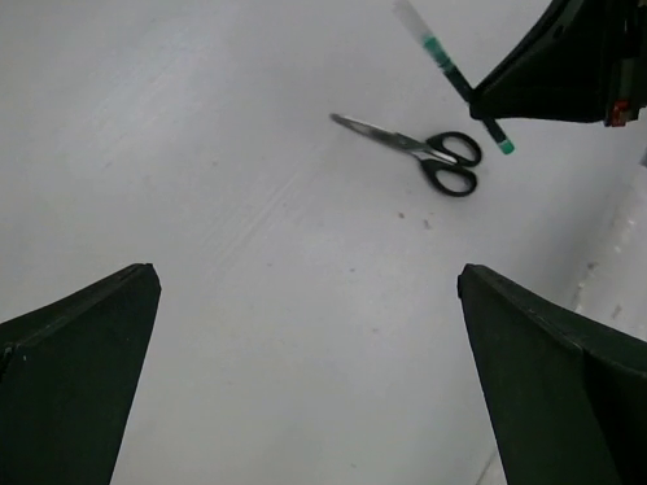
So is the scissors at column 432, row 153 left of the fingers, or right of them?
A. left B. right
B
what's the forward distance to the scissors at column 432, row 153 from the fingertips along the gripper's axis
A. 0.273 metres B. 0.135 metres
A
